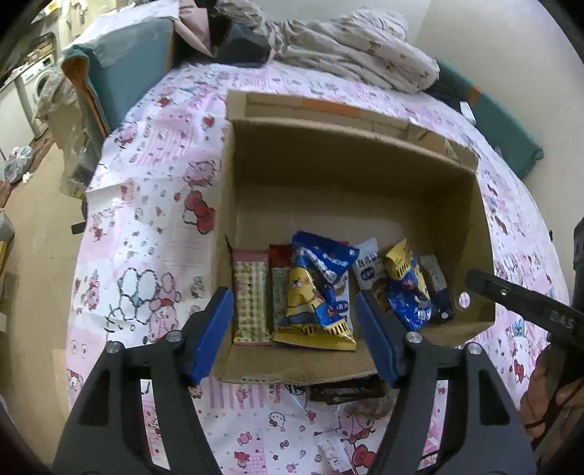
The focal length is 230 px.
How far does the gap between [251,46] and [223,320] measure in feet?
2.73

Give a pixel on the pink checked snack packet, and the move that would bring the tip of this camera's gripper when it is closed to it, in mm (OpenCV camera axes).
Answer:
(250, 298), offset (-40, 26, 75)

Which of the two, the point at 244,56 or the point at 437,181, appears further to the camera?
the point at 244,56

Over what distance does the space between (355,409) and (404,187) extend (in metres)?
0.26

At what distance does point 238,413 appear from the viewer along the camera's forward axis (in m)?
0.16

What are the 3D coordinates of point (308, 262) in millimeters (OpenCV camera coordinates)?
(13, 23, 184)

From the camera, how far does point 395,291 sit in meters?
0.21

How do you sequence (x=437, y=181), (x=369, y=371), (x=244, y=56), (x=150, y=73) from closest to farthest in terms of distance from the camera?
(x=369, y=371), (x=437, y=181), (x=150, y=73), (x=244, y=56)

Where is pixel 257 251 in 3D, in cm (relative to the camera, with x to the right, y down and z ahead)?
(-3.6, 1.7, 22.8)

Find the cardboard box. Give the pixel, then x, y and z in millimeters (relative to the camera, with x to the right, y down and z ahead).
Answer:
(471, 204), at (216, -36, 209)

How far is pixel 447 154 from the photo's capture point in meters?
0.25

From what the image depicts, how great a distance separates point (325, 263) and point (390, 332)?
107mm

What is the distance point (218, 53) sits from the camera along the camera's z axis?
0.53 metres

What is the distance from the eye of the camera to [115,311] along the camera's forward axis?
17.9 centimetres

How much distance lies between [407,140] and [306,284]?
0.33 metres

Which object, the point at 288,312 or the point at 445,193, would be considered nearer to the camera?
the point at 288,312

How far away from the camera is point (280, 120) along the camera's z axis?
0.16 m

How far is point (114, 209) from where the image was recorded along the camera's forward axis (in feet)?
0.80

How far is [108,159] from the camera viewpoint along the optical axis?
0.28m
